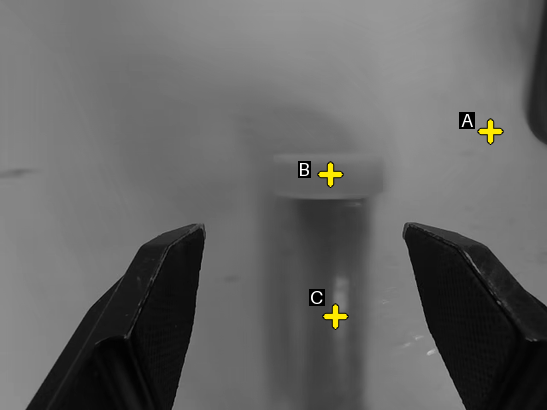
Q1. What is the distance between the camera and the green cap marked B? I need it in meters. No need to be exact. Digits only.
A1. 0.11

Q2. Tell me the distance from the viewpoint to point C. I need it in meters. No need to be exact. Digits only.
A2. 0.12

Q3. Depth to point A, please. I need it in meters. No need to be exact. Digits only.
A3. 0.13

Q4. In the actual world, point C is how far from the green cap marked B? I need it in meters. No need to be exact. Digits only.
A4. 0.05

